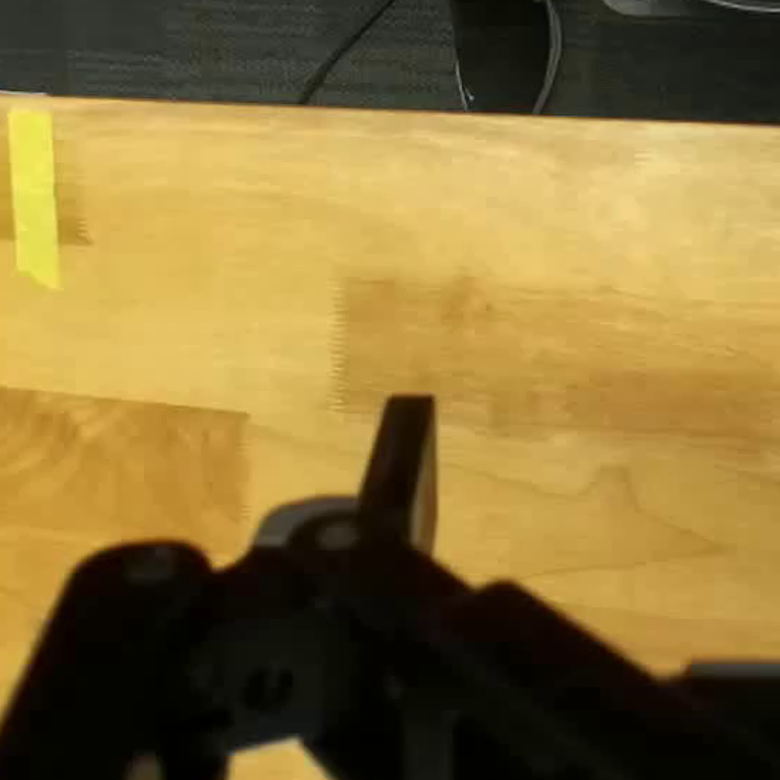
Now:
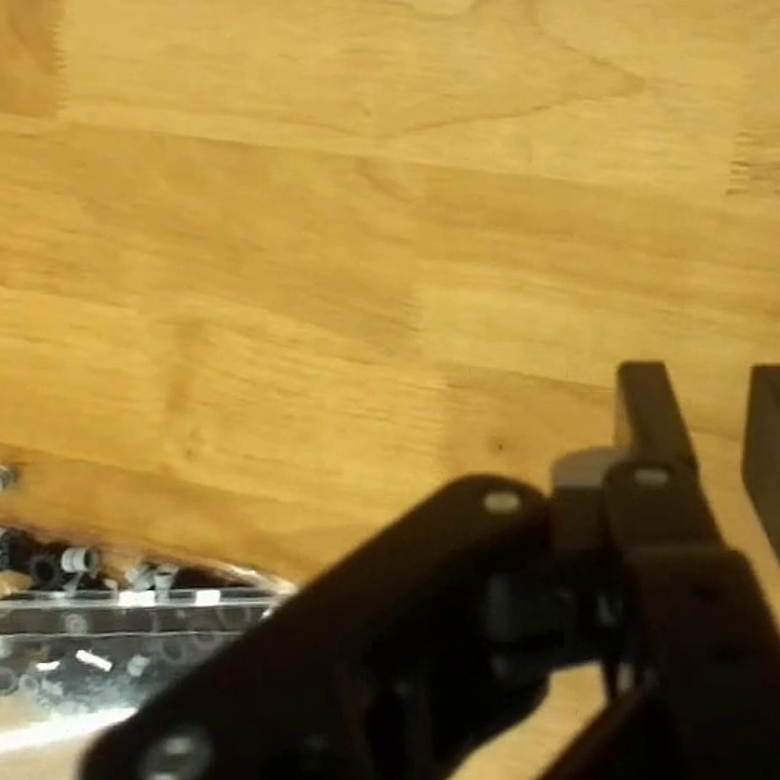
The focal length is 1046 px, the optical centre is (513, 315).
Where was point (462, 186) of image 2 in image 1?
[578, 617]
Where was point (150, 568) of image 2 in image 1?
out of view
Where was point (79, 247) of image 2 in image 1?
hidden
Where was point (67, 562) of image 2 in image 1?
out of view
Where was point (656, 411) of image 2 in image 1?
on the gripper
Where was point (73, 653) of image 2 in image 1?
out of view
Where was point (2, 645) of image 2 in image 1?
out of view
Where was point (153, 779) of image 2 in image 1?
on the gripper
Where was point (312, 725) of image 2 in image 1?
on the gripper
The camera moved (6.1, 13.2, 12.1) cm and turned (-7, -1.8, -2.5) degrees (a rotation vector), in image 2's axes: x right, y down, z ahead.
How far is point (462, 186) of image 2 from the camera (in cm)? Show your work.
Match in image 1: (578, 617)
Lens distortion: small
Corrected for the turn = (578, 617) rotated by (7, 1.8, 2.5) degrees = (599, 486)
Disparity in y = 486 - 186 = 300 px
Pixels from centre = 486 - 315 = 171 px
Depth = (focal length · move down - pixels from centre · move ahead) / disparity = (1046 · 13.2 - 171 · 12.1) / 300 = (13807.2 - 2069.1) / 300 = 11738.1 / 300 = 39.1 cm
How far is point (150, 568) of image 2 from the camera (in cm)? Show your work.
Match in image 1: out of view, so can't triangulate
Depth by eye ≈ 48.1 cm
